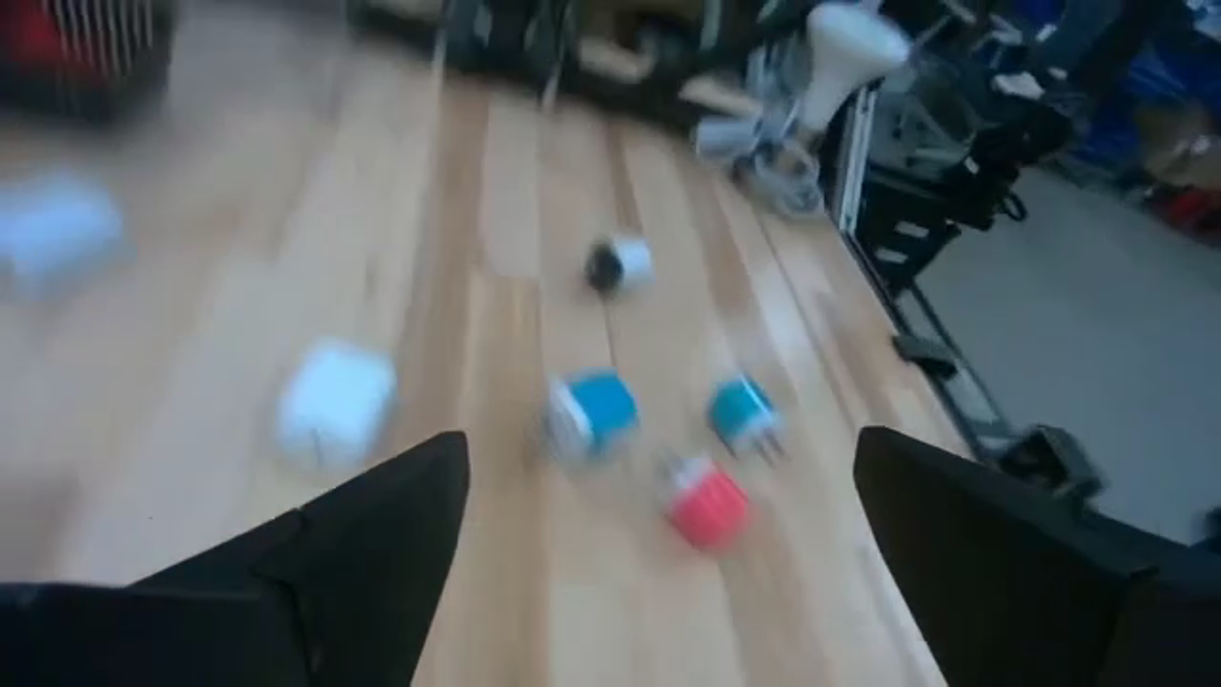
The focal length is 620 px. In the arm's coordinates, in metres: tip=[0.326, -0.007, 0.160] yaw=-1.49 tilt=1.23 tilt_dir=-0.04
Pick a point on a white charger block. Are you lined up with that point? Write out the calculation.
White charger block: at (336, 399)
Spot straight below the gripper: below the picture
Offset right in the picture ≈ -0.093 m
Offset up in the picture ≈ 0.116 m
Picture right, in the arm's axes = (cos(yaw), sin(yaw)) = (cos(-1.49), sin(-1.49)) = (0.081, -0.997)
Picture up, in the arm's axes = (-sin(yaw), cos(yaw)) = (0.997, 0.081)
Move = offset right × picture right + offset up × picture up = -0.093 × (0.081, -0.997) + 0.116 × (0.997, 0.081) = (0.108, 0.102) m
Target = tip + move = (0.326, -0.007) + (0.108, 0.102) = (0.434, 0.095) m
Length of the move = √(0.108² + 0.102²) = 0.149 m
Lined up (within 0.02 m)? 0.149 ≥ 0.02, so no
